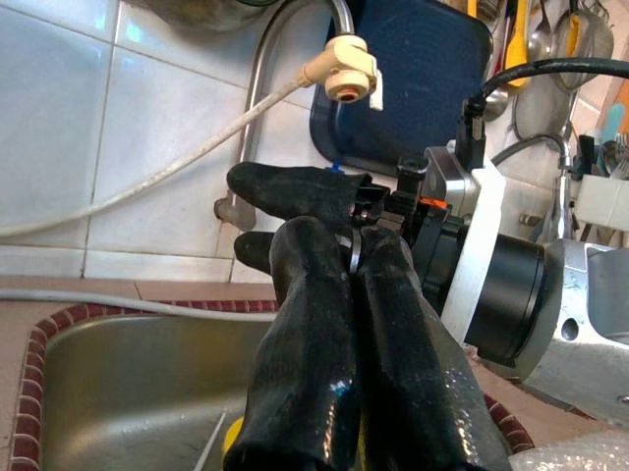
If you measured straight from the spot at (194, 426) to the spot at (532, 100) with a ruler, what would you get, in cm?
85.7 centimetres

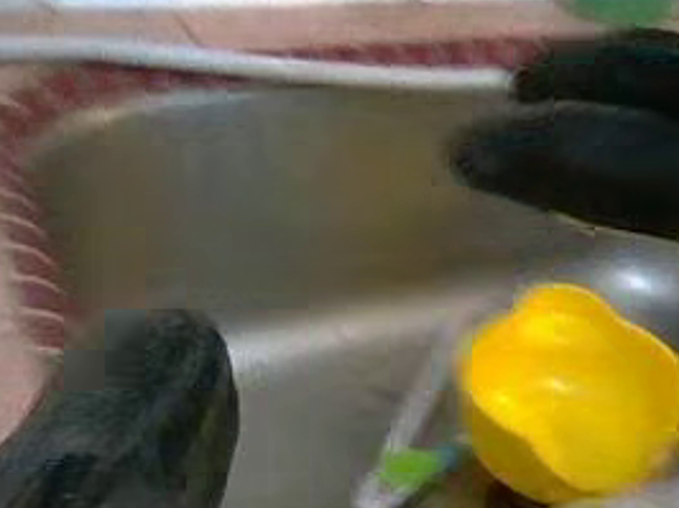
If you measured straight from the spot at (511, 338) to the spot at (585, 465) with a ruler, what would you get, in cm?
7.9 centimetres

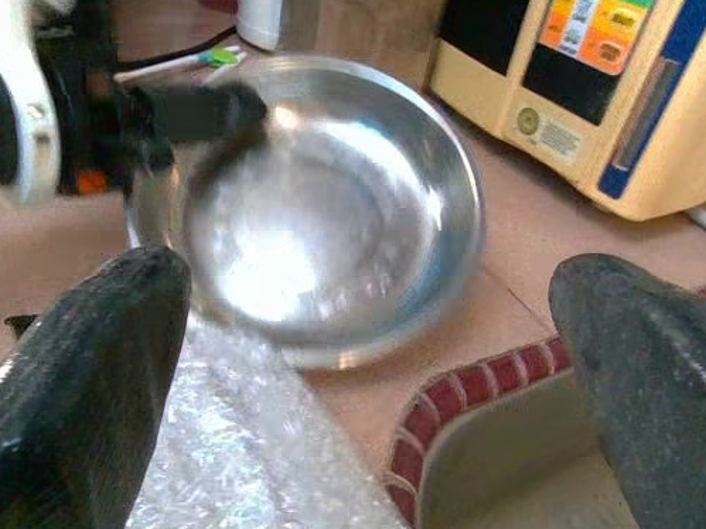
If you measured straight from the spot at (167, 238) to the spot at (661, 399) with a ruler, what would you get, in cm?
22.4 centimetres

